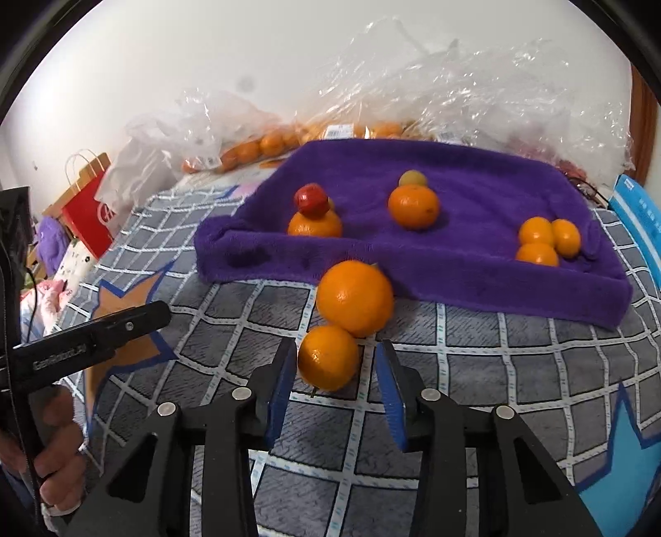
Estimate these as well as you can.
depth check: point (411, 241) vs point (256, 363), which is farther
point (411, 241)
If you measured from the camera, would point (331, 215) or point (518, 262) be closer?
point (518, 262)
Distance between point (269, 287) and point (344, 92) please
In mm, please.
319 millimeters
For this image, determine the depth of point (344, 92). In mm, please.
305 millimeters
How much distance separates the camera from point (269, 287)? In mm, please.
180 millimeters
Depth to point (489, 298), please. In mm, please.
136 millimeters
